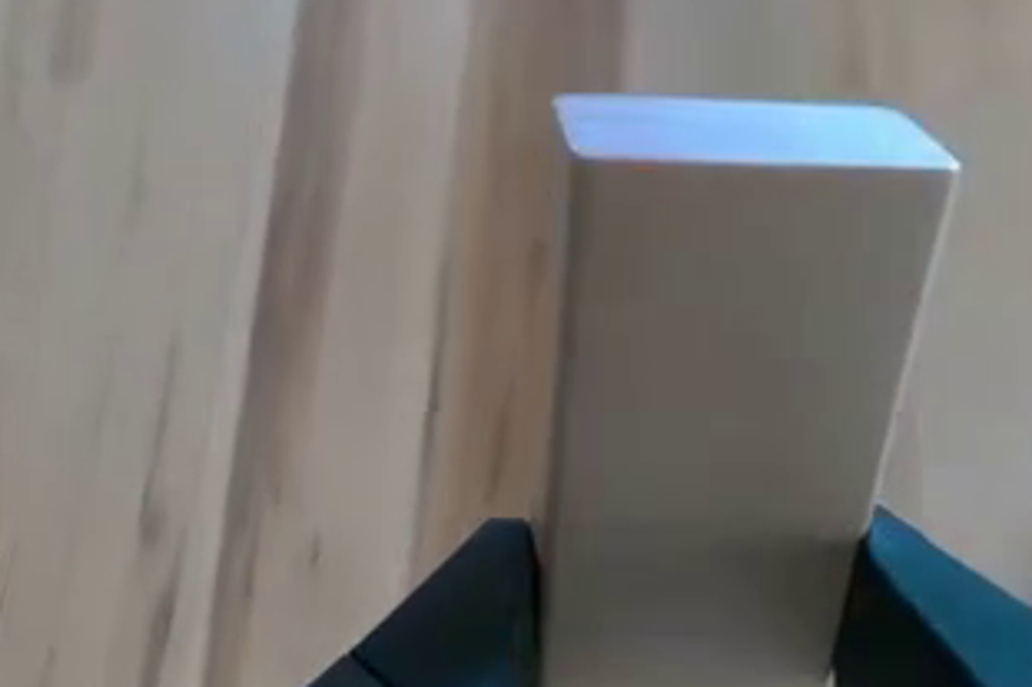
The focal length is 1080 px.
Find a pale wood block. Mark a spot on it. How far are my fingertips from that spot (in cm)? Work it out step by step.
Where the fingertips would meet: pixel (672, 558), depth ≈ 10.9 cm
Pale wood block: pixel (761, 207), depth ≈ 9.0 cm
Ahead = object depth − fingertip depth = 9.0 − 10.9 = -1.9 cm
Right of the fingertips ≈ 0.6 cm
Down from the fingertips ≈ -3.3 cm
Distance = √(ahead² + right² + down²) = √((-1.9)² + 0.6² + (-3.3)²) = 3.9 cm
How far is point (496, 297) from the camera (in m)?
0.284
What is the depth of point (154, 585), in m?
0.252
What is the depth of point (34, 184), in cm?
26.6
